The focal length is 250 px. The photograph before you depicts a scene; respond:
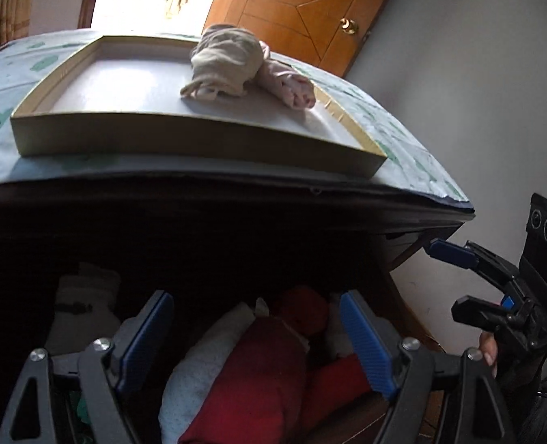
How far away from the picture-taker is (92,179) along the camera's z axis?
104 mm

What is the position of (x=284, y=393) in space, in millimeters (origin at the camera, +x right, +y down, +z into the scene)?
(10, 115, 138)

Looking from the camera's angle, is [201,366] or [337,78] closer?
[201,366]

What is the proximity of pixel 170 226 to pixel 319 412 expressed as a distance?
0.643ft

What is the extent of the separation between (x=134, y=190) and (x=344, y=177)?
164 mm

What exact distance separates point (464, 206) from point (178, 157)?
50.4 cm

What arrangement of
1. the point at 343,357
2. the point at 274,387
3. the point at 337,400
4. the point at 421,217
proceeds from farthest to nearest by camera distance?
the point at 421,217 → the point at 343,357 → the point at 337,400 → the point at 274,387

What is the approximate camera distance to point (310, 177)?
17.9cm

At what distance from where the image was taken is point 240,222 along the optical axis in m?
0.170

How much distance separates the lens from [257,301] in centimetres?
22.1

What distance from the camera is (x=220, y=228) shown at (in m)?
0.171

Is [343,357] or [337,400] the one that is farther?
[343,357]

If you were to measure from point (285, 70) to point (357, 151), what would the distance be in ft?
0.440

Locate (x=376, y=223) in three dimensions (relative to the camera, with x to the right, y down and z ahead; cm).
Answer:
(11.6, 0.1, 26.2)

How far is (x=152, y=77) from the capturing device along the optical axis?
8.13 inches

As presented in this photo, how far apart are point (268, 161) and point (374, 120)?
1.266 feet

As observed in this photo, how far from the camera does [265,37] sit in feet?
3.075

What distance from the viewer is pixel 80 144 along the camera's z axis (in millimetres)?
105

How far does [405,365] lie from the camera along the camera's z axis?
0.064 meters

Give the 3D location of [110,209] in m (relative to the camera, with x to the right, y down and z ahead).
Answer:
(-0.090, -0.007, 0.116)

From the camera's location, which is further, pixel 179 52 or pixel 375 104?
pixel 375 104

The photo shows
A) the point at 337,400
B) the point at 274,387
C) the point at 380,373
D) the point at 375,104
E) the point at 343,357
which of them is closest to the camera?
the point at 380,373

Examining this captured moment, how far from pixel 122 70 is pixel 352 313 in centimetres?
30.2
